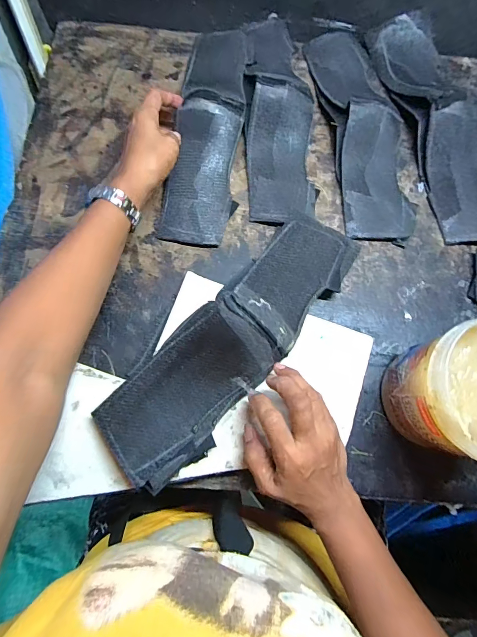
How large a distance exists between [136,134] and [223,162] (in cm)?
11.7

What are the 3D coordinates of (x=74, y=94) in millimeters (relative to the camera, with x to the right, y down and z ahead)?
(-228, -312, 499)

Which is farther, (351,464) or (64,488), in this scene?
(351,464)

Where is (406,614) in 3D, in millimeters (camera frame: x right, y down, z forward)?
(144, 254, 307)

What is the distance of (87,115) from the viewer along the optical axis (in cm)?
48.8

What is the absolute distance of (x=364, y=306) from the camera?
1.414ft

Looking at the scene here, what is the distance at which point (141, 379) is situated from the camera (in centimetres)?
34.7

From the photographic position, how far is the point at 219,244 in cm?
44.3

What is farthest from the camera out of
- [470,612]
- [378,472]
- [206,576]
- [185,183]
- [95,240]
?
[470,612]

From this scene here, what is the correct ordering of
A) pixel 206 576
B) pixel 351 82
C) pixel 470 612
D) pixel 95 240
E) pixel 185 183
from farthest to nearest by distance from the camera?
1. pixel 470 612
2. pixel 351 82
3. pixel 185 183
4. pixel 95 240
5. pixel 206 576

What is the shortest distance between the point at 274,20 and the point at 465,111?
0.317m

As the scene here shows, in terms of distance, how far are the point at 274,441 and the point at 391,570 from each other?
0.163 metres

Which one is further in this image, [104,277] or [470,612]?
[470,612]

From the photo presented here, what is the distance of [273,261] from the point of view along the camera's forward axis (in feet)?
1.291

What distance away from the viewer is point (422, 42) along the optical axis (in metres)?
0.528

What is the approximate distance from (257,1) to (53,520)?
3.002 feet

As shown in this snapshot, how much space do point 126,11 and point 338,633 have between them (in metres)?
0.817

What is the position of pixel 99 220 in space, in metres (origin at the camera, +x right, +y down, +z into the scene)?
(-0.130, -0.091, 0.335)

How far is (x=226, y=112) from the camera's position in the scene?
44.2 cm

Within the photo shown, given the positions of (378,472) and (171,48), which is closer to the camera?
(378,472)

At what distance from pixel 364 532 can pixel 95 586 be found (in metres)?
0.232

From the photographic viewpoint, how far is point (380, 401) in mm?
400

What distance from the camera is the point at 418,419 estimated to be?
323 millimetres
